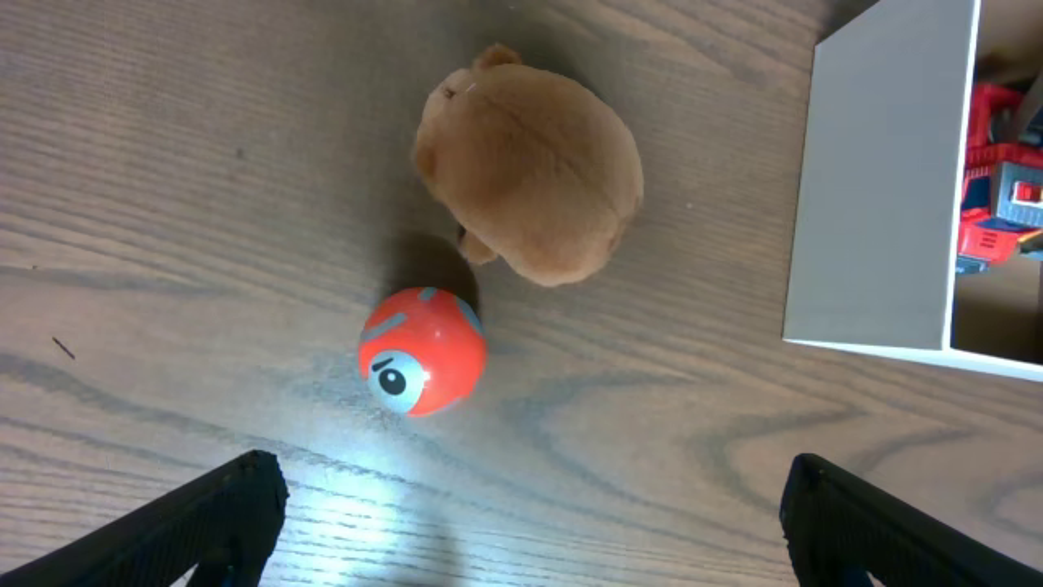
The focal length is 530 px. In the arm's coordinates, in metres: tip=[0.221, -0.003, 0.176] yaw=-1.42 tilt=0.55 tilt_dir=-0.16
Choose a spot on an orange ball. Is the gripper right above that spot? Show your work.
Orange ball: at (424, 353)
Spot straight below the gripper: (462, 390)
Offset right in the image: about -0.018 m
Offset up in the image: about 0.017 m
Image right, in the arm's axes = (cos(yaw), sin(yaw)) = (cos(-1.42), sin(-1.42)) = (0.150, -0.989)
Image up, in the arm's axes = (-sin(yaw), cos(yaw)) = (0.989, 0.150)
Move = offset right * image right + offset up * image up = -0.018 * (0.150, -0.989) + 0.017 * (0.989, 0.150) = (0.014, 0.020) m
Goal = tip + move = (0.221, -0.003) + (0.014, 0.020) = (0.235, 0.017) m
Distance to move = sqrt(0.014^2 + 0.020^2) = 0.024 m
Lined up (within 0.02 m)? 0.024 >= 0.02, so no
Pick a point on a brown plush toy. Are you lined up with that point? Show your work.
Brown plush toy: at (532, 172)
Spot straight below the gripper: (462, 390)
Offset right in the image: about 0.023 m
Offset up in the image: about 0.091 m
Image right, in the arm's axes = (cos(yaw), sin(yaw)) = (cos(-1.42), sin(-1.42)) = (0.150, -0.989)
Image up, in the arm's axes = (-sin(yaw), cos(yaw)) = (0.989, 0.150)
Move = offset right * image right + offset up * image up = 0.023 * (0.150, -0.989) + 0.091 * (0.989, 0.150) = (0.093, -0.009) m
Goal = tip + move = (0.221, -0.003) + (0.093, -0.009) = (0.314, -0.012) m
Distance to move = sqrt(0.093^2 + (-0.009)^2) = 0.093 m
Lined up (within 0.02 m)? 0.093 >= 0.02, so no
